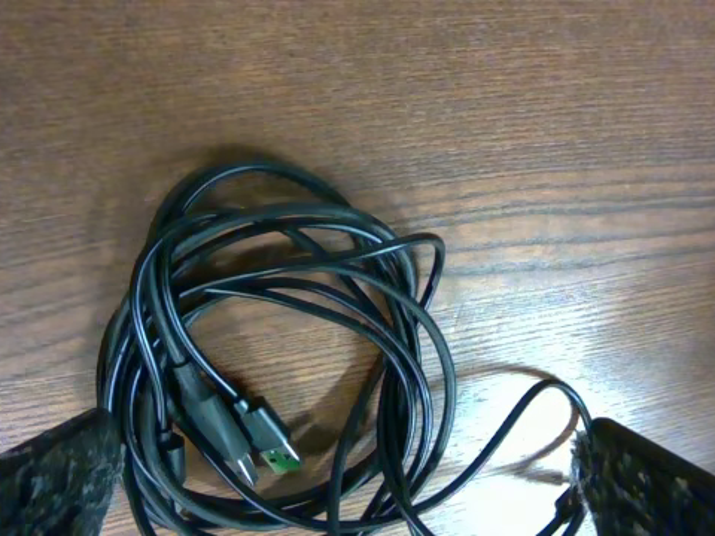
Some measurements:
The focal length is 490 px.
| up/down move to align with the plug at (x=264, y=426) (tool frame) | down 45 millimeters |
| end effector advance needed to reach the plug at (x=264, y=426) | 49 millimeters |
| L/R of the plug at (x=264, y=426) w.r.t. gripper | left |
